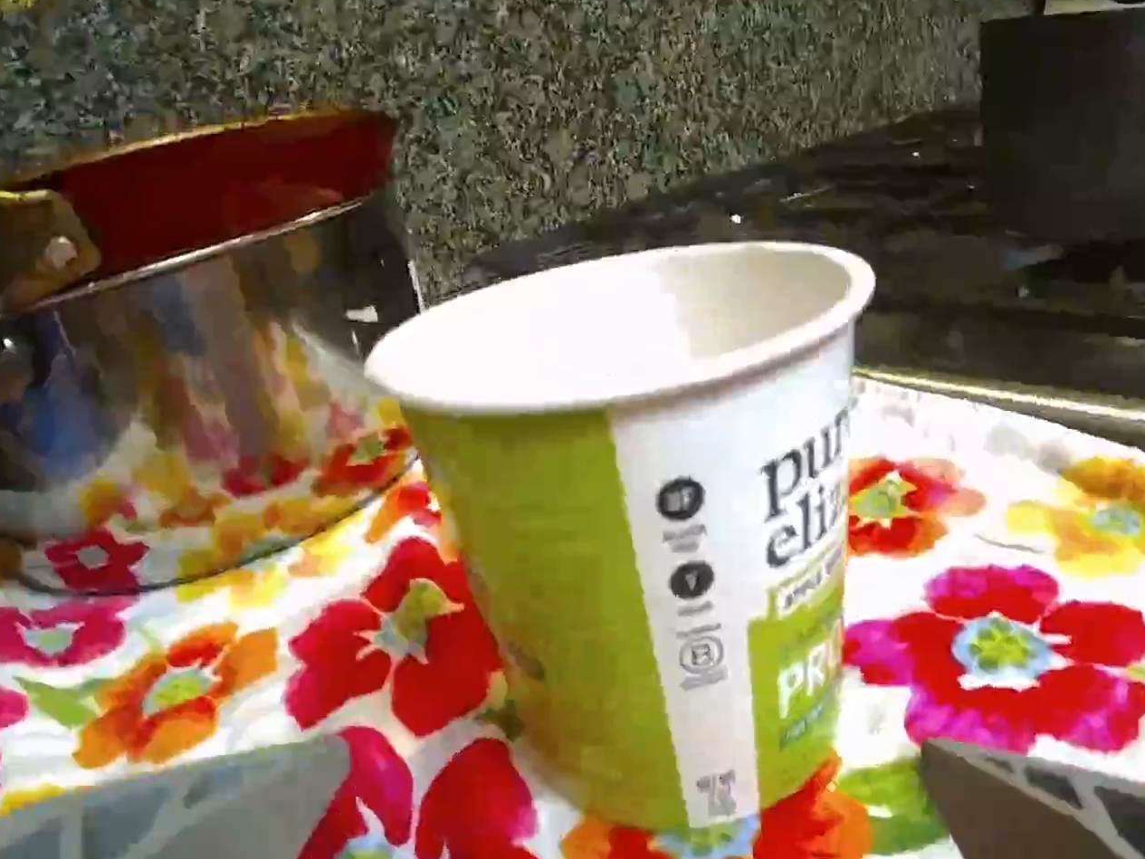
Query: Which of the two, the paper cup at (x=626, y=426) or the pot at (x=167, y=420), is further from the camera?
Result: The pot is the more distant one.
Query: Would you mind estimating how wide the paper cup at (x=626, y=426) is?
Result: I'd put it at 6.7 cm.
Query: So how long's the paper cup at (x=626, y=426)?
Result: Probably 11.1 cm.
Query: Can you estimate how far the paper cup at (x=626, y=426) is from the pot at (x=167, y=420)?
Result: It comes to 20.0 cm.
